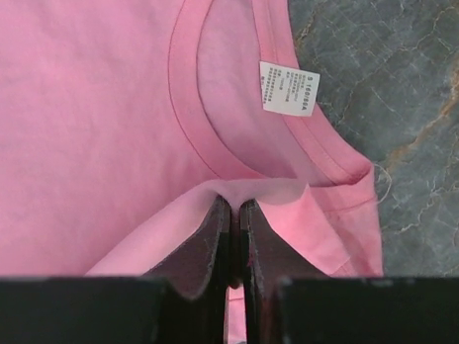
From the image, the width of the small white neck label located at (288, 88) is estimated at 0.036 m.
